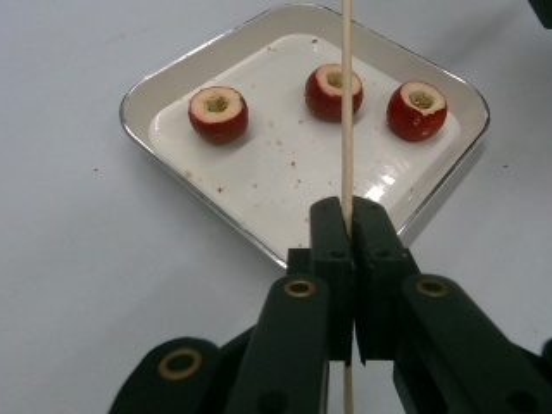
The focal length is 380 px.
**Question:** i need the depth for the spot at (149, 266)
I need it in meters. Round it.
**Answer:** 0.16 meters.

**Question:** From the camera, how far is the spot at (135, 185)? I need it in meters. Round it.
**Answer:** 0.19 meters.

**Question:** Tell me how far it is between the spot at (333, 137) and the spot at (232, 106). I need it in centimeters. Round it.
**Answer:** 6 centimeters.

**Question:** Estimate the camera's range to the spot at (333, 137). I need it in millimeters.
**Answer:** 199 millimeters.

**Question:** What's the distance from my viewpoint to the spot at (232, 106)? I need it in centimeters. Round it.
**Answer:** 19 centimeters.

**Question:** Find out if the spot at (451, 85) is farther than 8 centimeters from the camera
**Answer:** Yep.

